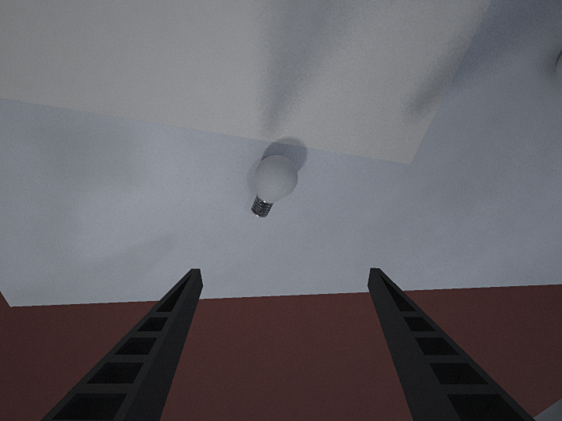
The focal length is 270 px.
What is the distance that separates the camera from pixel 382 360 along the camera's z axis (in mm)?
2344

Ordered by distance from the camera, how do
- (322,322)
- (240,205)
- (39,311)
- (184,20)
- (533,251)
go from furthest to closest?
(322,322)
(39,311)
(533,251)
(240,205)
(184,20)

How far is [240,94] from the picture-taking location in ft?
0.564

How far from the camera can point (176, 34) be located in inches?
5.92

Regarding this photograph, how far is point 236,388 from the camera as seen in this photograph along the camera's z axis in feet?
7.340

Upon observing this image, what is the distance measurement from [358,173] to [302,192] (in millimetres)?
47

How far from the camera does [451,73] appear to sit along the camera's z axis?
184 millimetres

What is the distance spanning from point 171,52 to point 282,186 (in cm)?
10.1

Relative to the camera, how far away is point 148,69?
157 millimetres

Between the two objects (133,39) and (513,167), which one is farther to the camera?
(513,167)

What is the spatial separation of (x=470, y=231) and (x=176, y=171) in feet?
0.923

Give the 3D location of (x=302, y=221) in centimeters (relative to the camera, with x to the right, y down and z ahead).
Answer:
(1.9, 0.9, 23.6)

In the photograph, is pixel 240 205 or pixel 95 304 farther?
pixel 95 304

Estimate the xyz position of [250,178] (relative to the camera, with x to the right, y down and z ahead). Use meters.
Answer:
(-0.023, -0.024, 0.206)

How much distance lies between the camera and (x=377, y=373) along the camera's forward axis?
8.077 feet

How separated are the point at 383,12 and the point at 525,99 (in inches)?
5.30

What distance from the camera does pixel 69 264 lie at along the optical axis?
8.87 inches
